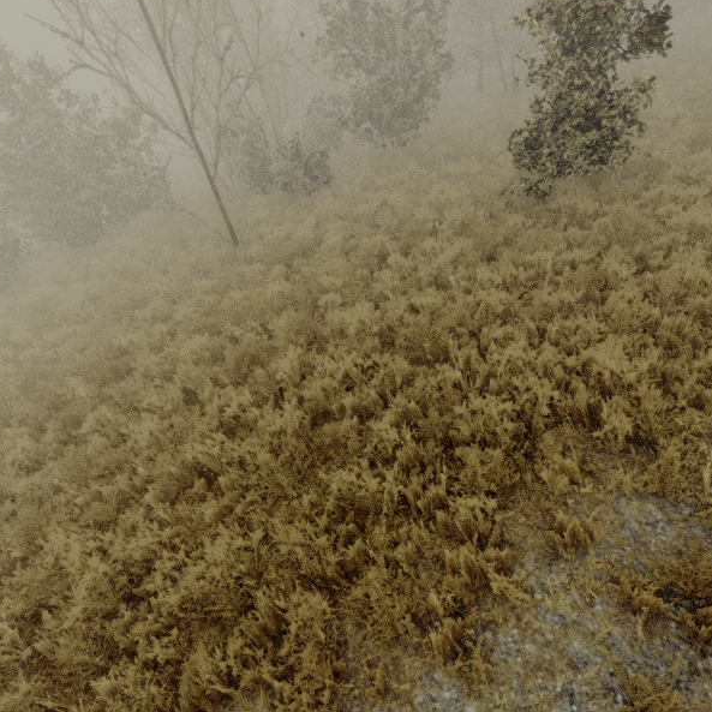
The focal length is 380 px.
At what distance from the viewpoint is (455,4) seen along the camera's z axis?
20531 millimetres

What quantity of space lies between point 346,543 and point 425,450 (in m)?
1.28

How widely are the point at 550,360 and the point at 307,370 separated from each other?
3.46m

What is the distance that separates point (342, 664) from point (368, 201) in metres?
11.2

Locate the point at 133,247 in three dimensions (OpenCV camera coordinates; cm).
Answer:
(-816, -394, 1447)

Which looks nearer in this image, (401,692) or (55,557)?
(401,692)

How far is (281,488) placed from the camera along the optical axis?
178 inches

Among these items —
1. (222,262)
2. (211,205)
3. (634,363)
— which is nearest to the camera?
(634,363)

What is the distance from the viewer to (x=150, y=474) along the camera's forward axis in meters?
4.89

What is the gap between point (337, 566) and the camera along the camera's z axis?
3.44 meters

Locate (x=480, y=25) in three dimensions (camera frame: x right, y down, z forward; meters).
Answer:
(7.23, -19.02, 22.63)

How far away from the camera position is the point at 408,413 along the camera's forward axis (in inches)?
193

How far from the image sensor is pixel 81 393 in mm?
6740

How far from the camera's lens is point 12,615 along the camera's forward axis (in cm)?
399

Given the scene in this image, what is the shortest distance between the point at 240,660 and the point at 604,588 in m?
3.07

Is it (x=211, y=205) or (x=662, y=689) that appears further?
(x=211, y=205)

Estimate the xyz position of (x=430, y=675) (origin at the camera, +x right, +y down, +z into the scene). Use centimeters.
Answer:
(55, 237, 277)

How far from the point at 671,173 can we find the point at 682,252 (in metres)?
3.56

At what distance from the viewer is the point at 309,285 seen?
7.78m

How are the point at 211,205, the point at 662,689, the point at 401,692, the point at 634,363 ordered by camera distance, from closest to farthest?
the point at 662,689 < the point at 401,692 < the point at 634,363 < the point at 211,205

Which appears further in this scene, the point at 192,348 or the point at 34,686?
the point at 192,348

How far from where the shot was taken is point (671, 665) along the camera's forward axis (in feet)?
8.10

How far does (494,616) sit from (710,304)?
4.62 m
